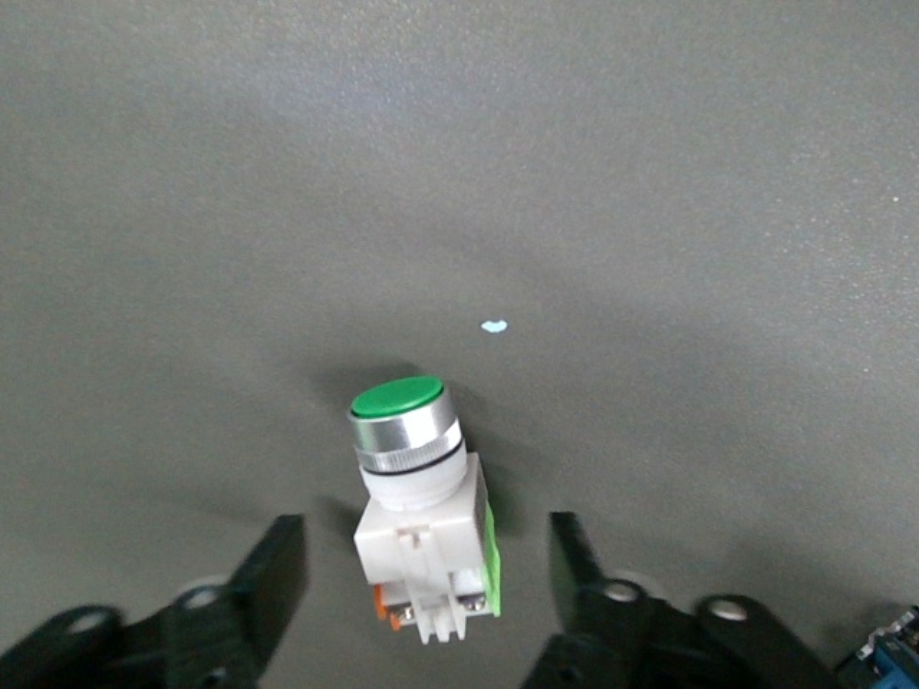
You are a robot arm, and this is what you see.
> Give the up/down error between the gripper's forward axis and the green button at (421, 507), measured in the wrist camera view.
1.0 inches up.
